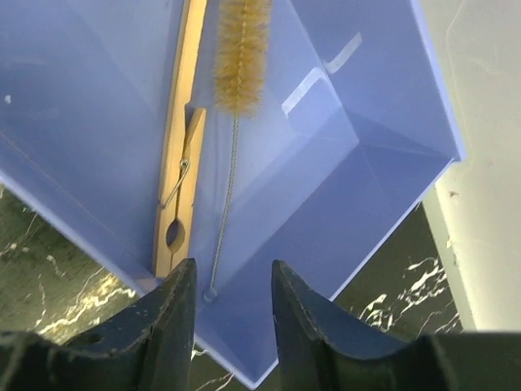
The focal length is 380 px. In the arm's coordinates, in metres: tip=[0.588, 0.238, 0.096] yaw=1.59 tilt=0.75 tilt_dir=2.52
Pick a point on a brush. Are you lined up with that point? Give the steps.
Brush: at (245, 6)
Spot straight below the gripper: (177, 223)
Gap right in the picture ~ 0.036 m
Gap up in the picture ~ 0.104 m
Picture right, in the arm's axes = (cos(yaw), sin(yaw)) = (cos(1.59), sin(1.59)) = (-0.019, 1.000)
Picture up, in the arm's axes = (-sin(yaw), cos(yaw)) = (-1.000, -0.019)
Move = gap right * picture right + gap up * picture up = 0.036 * (-0.019, 1.000) + 0.104 * (-1.000, -0.019) = (-0.105, 0.034) m
Goal = tip + move = (0.588, 0.238) + (-0.105, 0.034) = (0.483, 0.272) m
Distance to move = sqrt((-0.105)**2 + 0.034**2) = 0.110 m
Lined up (within 0.02 m)? 0.110 >= 0.02, so no
